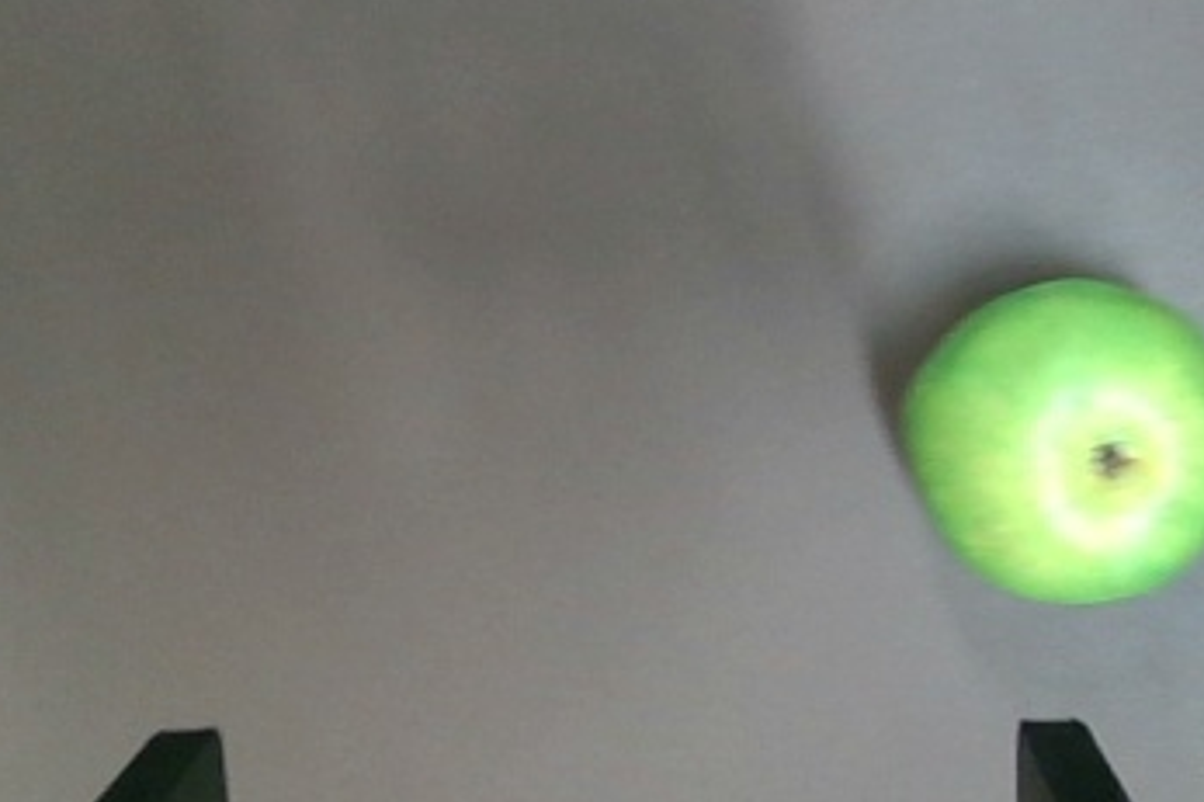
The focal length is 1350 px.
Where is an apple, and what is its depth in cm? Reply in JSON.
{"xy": [1070, 418], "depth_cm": 29.4}
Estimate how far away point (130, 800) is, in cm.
13.0
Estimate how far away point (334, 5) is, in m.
0.378
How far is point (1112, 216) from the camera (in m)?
0.353
